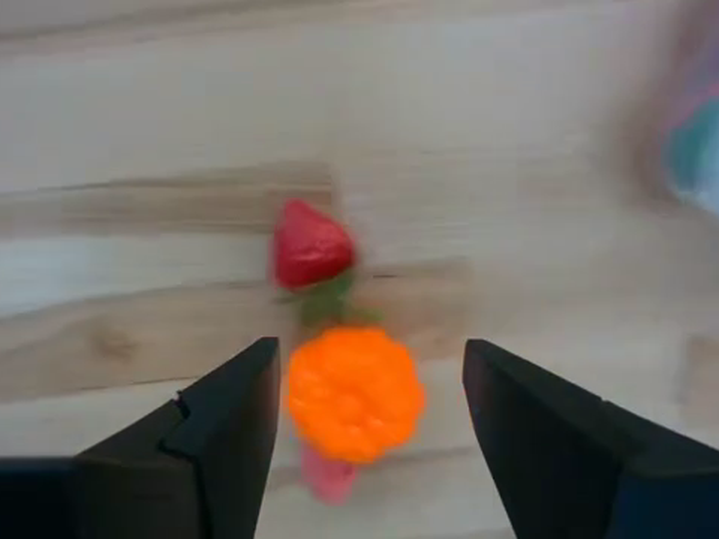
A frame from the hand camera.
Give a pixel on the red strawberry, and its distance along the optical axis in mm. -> x=307, y=243, 170 mm
